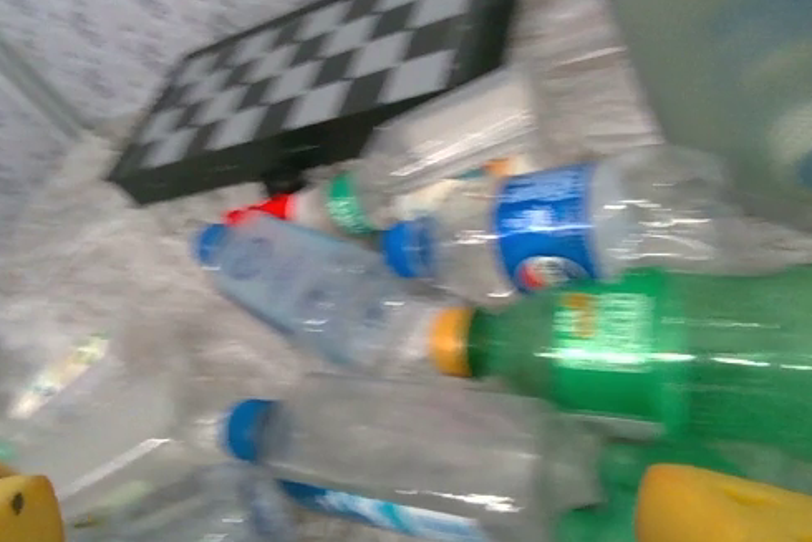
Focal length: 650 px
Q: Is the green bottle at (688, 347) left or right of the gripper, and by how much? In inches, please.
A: right 4.2
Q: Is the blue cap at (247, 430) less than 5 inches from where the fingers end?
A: no
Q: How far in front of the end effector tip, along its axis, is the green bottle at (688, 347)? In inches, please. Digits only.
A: 3.9
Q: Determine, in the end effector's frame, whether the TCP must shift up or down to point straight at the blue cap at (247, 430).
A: down
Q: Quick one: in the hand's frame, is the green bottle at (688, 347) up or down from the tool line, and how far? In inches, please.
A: down 1.5
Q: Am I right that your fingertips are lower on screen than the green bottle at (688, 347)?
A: yes
